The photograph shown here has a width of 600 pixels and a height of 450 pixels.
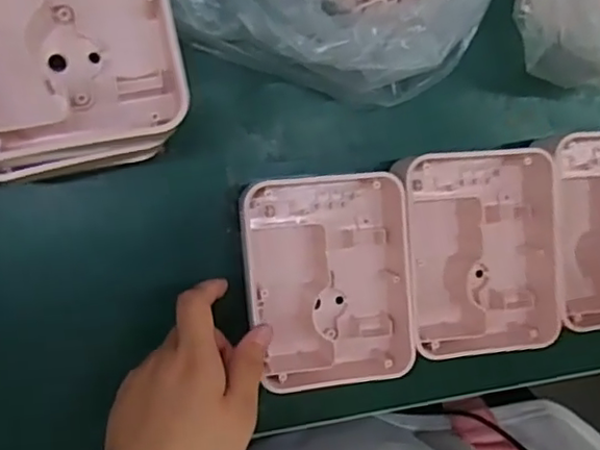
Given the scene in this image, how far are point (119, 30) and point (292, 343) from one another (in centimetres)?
22.1

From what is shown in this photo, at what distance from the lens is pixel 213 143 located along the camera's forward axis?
1.337 feet

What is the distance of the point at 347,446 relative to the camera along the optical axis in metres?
0.42

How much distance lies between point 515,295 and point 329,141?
166 mm

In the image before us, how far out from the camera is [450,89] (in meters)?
0.44

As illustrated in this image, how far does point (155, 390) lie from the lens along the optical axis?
32.4cm

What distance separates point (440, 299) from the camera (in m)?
0.44

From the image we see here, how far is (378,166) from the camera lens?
43.4 cm

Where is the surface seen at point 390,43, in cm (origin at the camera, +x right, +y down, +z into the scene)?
(5.1, -10.3, 36.7)

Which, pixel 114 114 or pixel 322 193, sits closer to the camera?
pixel 114 114

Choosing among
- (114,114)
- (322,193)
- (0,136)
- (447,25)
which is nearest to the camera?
(0,136)

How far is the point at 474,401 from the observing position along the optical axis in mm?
520

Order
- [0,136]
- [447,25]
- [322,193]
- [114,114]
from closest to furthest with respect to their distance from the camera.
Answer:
1. [0,136]
2. [114,114]
3. [447,25]
4. [322,193]

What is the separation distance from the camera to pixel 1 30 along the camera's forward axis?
293mm

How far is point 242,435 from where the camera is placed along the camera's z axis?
1.068 ft

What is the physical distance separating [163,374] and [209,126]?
0.16 m

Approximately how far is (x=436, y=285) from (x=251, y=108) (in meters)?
0.17

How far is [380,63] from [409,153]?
8.8 cm

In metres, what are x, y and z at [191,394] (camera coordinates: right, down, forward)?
(-0.054, 0.085, 0.320)

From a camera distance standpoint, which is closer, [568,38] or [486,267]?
[568,38]

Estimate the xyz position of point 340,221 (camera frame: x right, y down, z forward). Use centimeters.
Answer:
(2.6, -0.2, 42.7)

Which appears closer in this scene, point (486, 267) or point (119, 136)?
point (119, 136)

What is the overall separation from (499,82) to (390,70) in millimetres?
111
